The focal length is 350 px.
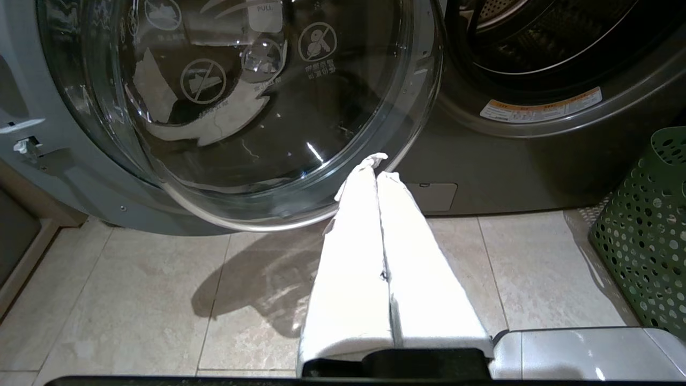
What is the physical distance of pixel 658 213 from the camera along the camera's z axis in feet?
2.257

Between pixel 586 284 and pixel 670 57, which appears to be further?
pixel 586 284

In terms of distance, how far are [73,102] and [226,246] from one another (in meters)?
0.676

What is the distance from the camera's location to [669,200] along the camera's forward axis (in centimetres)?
66.2

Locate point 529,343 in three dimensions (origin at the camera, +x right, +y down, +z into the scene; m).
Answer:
(0.281, 0.220, 0.516)

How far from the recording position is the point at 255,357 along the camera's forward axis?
77.1cm

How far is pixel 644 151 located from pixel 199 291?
41.11 inches

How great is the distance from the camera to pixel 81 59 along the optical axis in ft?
1.008

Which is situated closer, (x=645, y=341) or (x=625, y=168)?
(x=645, y=341)

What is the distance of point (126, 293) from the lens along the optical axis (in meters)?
0.880

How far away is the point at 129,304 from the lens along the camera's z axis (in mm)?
860

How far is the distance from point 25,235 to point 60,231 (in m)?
0.094

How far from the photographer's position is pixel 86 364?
0.774 meters

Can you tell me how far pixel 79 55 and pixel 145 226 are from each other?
232 mm

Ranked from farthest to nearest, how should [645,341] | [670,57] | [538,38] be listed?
[538,38] → [670,57] → [645,341]

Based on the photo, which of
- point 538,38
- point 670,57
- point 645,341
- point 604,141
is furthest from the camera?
point 538,38

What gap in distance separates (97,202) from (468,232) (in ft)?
2.755

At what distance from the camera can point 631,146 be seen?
0.806 m

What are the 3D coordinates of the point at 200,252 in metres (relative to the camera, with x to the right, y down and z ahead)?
(-0.383, 0.153, 0.947)

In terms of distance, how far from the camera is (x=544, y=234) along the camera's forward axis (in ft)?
3.081

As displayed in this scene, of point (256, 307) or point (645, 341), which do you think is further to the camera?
point (256, 307)

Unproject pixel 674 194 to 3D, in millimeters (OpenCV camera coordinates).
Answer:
(624, -2, 648)

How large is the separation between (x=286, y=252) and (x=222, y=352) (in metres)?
0.281
